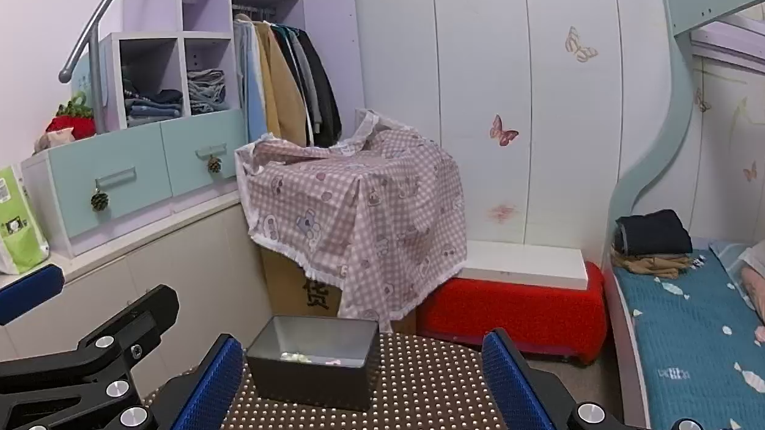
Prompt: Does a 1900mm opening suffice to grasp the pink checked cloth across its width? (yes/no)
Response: yes

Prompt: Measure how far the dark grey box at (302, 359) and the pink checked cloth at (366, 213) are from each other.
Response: 658mm

